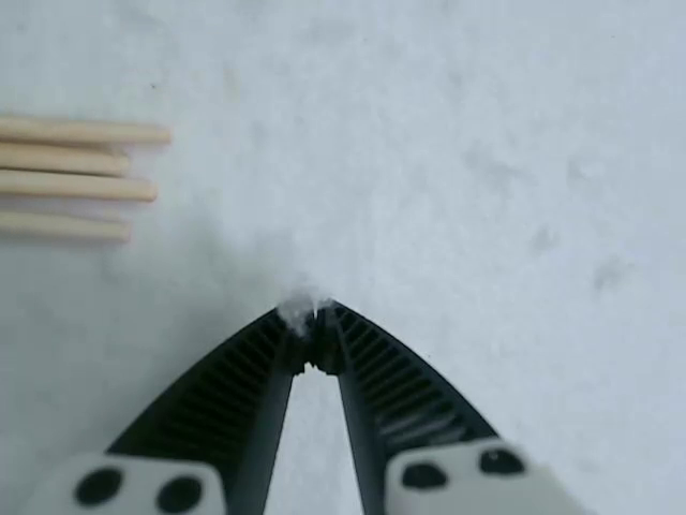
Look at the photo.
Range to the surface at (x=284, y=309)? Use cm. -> 12.8 cm.
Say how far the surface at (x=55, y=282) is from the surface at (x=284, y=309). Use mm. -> 57 mm.
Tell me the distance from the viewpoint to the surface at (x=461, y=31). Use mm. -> 154 mm.
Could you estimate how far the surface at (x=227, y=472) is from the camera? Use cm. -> 8.0 cm.
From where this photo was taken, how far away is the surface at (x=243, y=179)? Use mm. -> 134 mm.
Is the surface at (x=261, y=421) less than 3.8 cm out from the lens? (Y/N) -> N.
